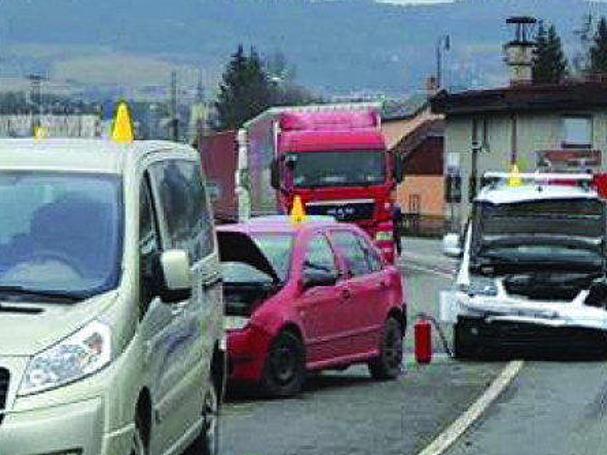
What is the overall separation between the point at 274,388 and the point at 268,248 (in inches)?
55.8

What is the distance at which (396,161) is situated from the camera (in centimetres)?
4084

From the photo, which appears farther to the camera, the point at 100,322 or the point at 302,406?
the point at 302,406

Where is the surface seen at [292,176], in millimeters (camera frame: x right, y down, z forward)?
(-235, -1101, 38827)

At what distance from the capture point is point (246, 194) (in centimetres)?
4870

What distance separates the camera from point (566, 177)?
3124cm

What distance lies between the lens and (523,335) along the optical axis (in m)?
20.1

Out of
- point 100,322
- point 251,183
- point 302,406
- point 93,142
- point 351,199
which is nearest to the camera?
point 100,322

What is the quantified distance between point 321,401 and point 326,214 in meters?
22.1

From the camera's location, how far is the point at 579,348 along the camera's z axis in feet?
67.0

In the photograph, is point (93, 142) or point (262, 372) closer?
point (93, 142)

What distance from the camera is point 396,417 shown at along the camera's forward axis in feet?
48.5

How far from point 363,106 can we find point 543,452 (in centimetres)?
2967

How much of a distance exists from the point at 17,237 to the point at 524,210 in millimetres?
13007

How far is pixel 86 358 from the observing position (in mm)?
8274

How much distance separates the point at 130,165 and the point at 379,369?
8812mm

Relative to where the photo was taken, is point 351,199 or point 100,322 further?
point 351,199

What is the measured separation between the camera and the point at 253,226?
56.8ft

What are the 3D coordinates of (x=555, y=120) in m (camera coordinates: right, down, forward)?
(11.05, -4.68, 78.99)

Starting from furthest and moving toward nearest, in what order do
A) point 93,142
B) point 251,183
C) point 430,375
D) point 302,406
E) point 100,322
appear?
point 251,183 > point 430,375 > point 302,406 > point 93,142 > point 100,322

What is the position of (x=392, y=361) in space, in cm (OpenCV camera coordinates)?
(91, 137, 1834)

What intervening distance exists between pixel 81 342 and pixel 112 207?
4.02 ft

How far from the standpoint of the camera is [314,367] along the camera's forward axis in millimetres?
16720
